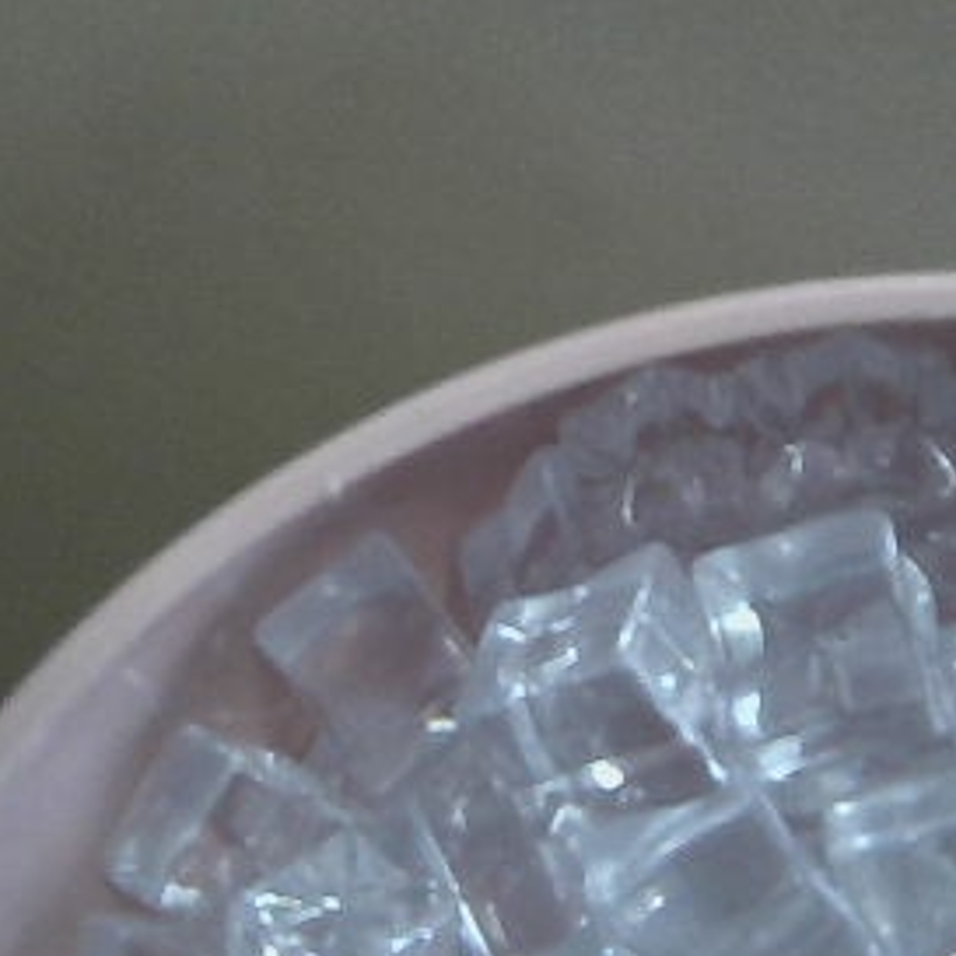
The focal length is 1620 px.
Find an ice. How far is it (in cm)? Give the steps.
Pixel: (365, 639)
Opposite edges: (316, 576), (422, 733)
Span in pixels = √((422 − 316)² + (733 − 576)²) = 189 px
Real span ≈ 2.3 cm
Distance from the camera = focal length × real span / span in pixels = 1620 × 2.3 / 189 = 19.7 cm
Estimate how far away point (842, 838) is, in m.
0.175
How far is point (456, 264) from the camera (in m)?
0.224
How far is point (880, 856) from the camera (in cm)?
17.5
